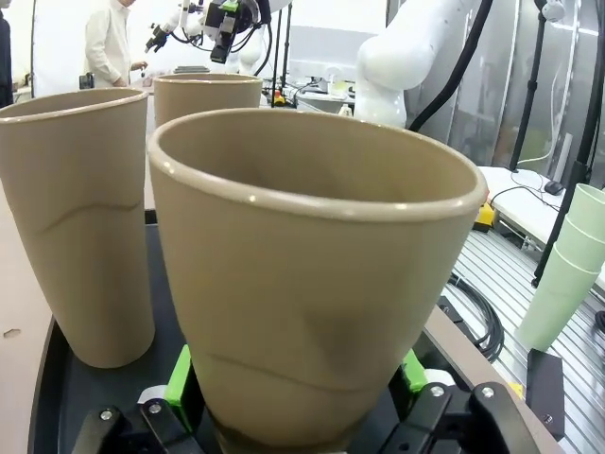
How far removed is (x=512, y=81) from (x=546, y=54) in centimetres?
47.0

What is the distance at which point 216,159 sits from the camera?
10.2 cm

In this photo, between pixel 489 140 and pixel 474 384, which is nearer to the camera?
pixel 474 384

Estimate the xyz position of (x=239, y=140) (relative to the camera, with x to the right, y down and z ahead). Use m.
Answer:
(-0.020, -0.029, 0.106)

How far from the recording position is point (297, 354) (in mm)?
67

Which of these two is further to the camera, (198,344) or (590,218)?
(590,218)

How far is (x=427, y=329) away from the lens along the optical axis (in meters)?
0.248

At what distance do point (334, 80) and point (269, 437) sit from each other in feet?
7.538

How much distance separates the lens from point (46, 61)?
197.3cm

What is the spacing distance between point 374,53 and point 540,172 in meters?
2.294

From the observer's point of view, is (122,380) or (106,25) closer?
(122,380)

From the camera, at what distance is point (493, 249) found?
27.02 inches

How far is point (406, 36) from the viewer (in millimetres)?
516

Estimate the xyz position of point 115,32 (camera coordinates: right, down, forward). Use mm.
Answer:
(-1107, -1187, 1590)

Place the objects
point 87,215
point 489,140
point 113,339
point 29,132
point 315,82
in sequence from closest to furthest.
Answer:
point 29,132
point 87,215
point 113,339
point 315,82
point 489,140

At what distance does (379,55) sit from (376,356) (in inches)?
23.85

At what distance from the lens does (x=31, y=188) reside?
0.366ft

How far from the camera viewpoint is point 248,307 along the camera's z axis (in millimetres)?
62

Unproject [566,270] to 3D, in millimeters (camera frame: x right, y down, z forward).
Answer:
(353, 52, 354)

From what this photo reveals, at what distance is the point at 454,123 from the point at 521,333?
121.58 inches

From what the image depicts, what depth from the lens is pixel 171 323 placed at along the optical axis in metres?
0.229

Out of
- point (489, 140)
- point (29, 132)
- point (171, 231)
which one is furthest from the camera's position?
point (489, 140)

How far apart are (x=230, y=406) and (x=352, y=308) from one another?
0.178ft
